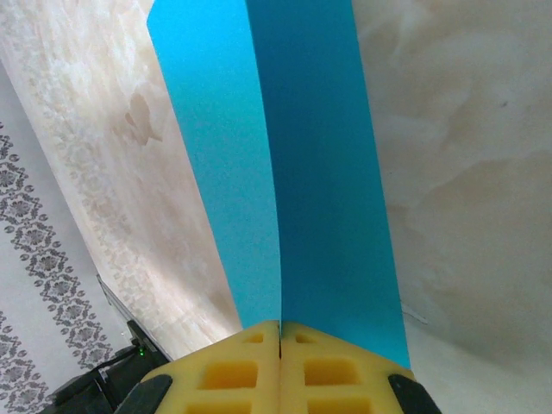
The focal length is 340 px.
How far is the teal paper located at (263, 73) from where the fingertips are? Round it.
About 7 centimetres.
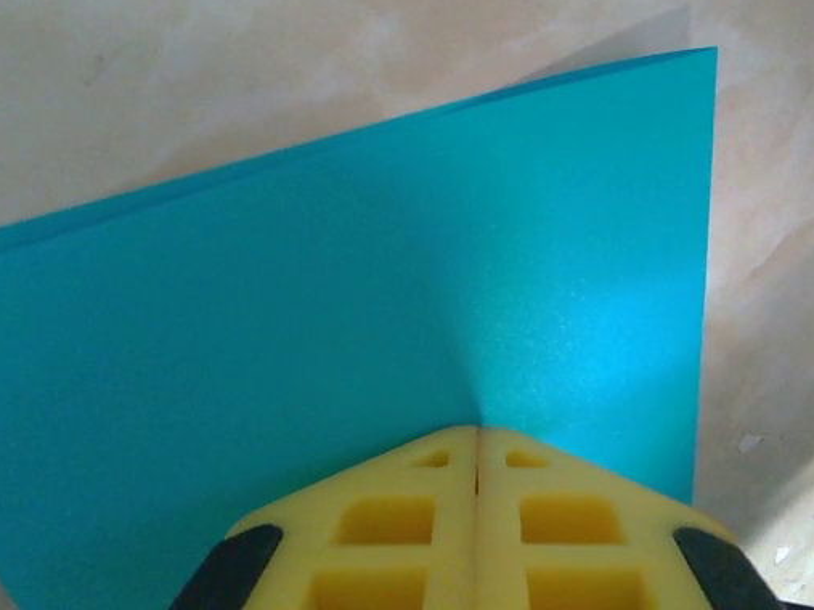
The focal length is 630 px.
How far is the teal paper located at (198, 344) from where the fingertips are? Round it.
About 5 centimetres.
